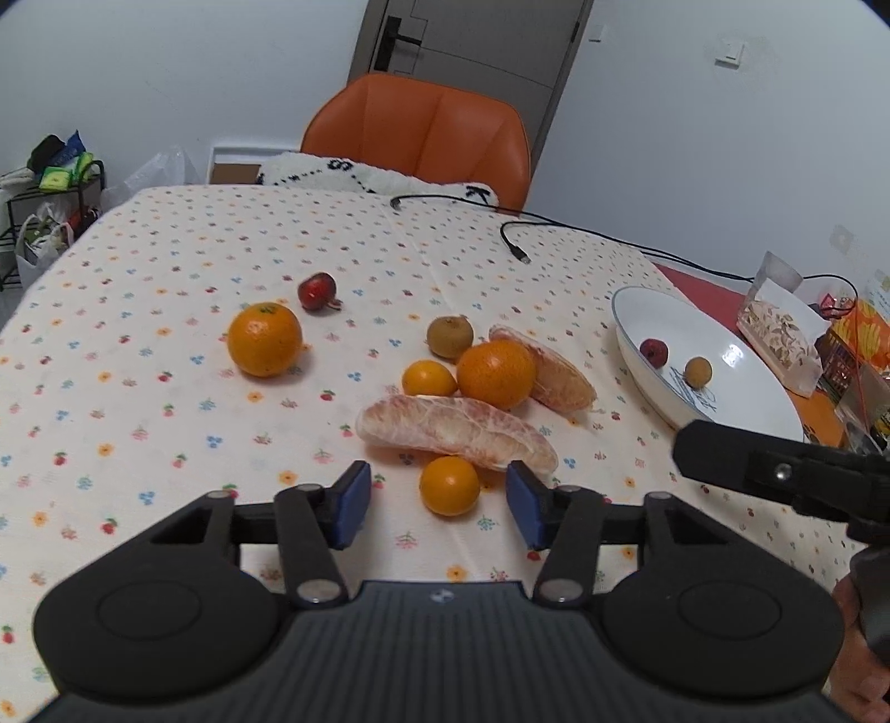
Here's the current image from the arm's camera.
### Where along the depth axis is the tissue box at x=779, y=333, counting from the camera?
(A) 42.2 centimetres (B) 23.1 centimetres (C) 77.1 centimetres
(A)

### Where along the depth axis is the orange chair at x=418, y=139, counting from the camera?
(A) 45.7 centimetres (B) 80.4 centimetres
(B)

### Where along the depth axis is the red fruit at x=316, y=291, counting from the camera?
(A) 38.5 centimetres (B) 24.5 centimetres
(B)

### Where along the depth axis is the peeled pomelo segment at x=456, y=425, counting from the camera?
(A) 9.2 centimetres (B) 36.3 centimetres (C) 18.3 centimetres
(C)

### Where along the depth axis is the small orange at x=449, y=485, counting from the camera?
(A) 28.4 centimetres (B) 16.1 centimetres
(B)

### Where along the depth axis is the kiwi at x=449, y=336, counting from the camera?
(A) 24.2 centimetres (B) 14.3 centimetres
(A)

